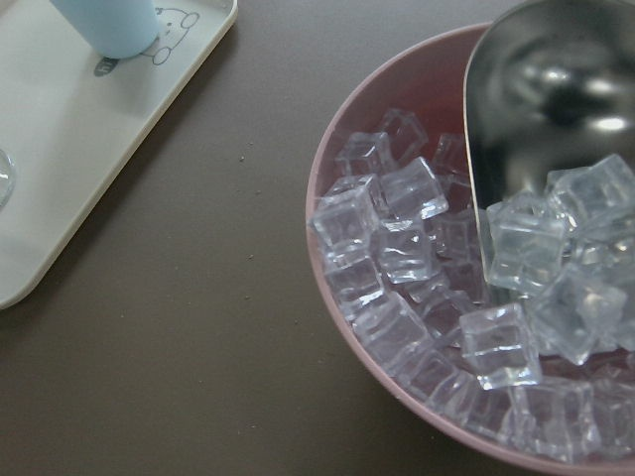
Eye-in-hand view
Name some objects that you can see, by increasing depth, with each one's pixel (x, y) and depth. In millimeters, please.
1. clear ice cube: [579, 400]; 159 mm
2. clear ice cube: [577, 309]; 170 mm
3. clear ice cube: [499, 345]; 172 mm
4. clear ice cube: [426, 369]; 181 mm
5. clear ice cube: [528, 249]; 182 mm
6. clear ice cube: [389, 332]; 185 mm
7. clear ice cube: [579, 197]; 187 mm
8. clear ice cube: [356, 286]; 192 mm
9. metal ice scoop: [550, 85]; 193 mm
10. clear ice cube: [342, 222]; 201 mm
11. clear ice cube: [364, 153]; 227 mm
12. pink bowl: [426, 79]; 237 mm
13. clear ice cube: [407, 135]; 242 mm
14. light blue cup: [117, 29]; 344 mm
15. white tray: [70, 120]; 354 mm

